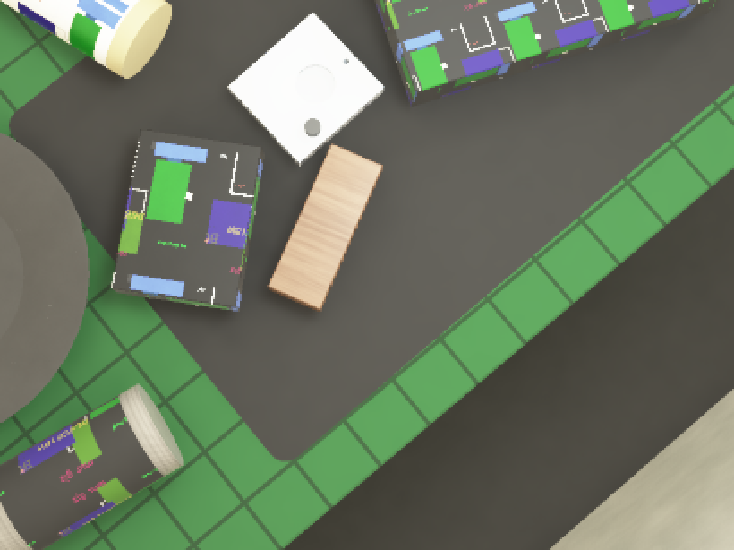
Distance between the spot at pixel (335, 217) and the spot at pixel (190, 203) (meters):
0.11
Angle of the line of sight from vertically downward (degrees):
7
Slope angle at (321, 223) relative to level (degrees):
0
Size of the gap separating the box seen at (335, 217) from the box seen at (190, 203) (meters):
0.02
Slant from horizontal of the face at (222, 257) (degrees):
0
